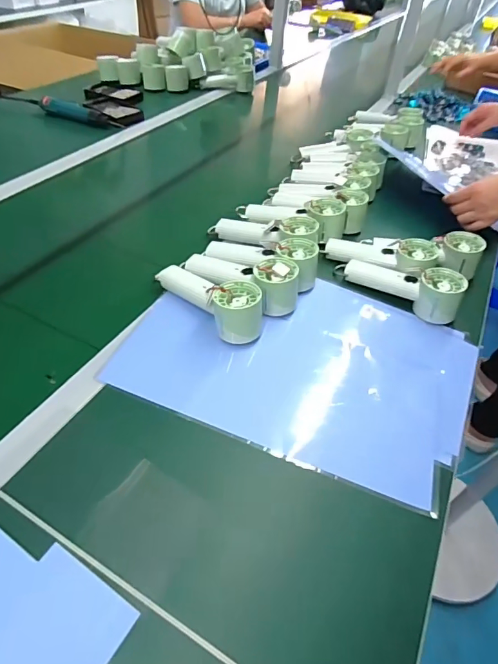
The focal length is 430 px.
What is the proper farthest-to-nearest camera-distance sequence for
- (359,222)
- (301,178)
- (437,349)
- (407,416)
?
(301,178) > (359,222) > (437,349) > (407,416)

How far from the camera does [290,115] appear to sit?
2651 mm

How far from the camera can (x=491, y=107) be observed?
1.05 metres

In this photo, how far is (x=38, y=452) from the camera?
0.45 meters

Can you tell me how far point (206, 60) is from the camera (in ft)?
4.07

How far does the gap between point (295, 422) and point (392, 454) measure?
0.411ft

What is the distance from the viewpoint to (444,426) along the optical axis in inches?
20.86

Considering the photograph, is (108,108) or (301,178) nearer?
(301,178)

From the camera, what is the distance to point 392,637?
379 millimetres

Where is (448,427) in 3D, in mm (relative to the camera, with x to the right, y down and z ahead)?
(243, 115, 526)

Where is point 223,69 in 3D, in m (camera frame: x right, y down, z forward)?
(-0.078, -0.799, 1.265)

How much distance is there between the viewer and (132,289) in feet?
2.20

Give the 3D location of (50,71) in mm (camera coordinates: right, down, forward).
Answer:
(-835, -1095, 1744)

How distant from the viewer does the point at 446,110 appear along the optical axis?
1.28m

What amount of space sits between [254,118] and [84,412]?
1.42 metres

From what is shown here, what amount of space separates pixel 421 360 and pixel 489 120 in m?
0.81

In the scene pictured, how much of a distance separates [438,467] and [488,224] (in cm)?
47.6

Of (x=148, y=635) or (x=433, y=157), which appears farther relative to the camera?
(x=433, y=157)

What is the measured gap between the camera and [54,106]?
3.319ft

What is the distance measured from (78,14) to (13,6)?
41.5 cm

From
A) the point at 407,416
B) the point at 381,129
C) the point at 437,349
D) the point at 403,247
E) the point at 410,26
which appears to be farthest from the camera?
the point at 410,26

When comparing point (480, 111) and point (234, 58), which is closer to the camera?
point (480, 111)

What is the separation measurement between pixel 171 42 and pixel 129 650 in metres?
1.42
